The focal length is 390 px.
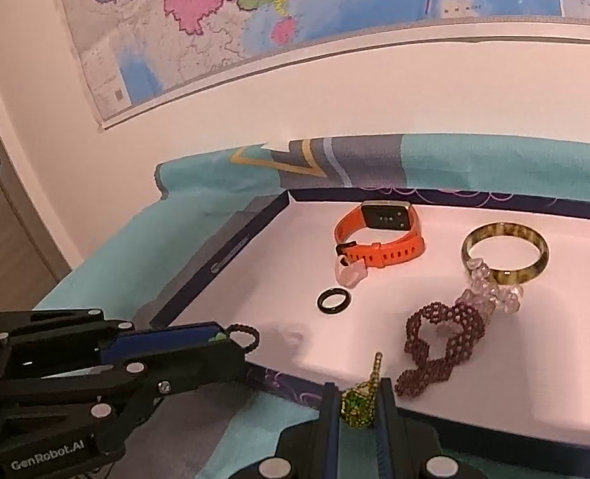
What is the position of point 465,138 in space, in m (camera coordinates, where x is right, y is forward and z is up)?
(0.155, 0.332, 0.099)

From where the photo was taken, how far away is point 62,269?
4.383ft

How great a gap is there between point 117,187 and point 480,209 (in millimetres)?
792

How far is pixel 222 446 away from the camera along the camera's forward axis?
0.193 metres

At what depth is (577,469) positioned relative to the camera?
4.16 inches

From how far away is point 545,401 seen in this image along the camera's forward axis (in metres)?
0.147

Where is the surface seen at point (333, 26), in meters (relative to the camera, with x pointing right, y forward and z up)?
(0.031, 0.355, 0.220)

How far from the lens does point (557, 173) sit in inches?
10.99

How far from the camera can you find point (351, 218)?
31.9 centimetres

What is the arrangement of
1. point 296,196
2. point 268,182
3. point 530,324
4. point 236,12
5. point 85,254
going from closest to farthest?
point 530,324, point 296,196, point 236,12, point 268,182, point 85,254

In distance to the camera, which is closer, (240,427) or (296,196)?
(240,427)

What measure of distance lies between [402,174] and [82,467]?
363 mm

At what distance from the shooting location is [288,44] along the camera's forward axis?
39.6 cm

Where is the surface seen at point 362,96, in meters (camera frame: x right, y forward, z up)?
(0.066, 0.384, 0.151)

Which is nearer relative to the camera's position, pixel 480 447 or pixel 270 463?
pixel 270 463

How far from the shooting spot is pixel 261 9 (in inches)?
15.22

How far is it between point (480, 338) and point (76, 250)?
4.926 feet

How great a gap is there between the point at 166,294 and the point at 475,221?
0.275 meters

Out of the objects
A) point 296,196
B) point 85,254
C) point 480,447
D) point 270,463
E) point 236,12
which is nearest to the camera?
point 270,463

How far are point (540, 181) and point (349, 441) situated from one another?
0.274 metres

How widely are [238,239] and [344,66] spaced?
0.209 meters

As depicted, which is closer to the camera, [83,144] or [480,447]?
[480,447]

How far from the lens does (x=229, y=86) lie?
480 mm
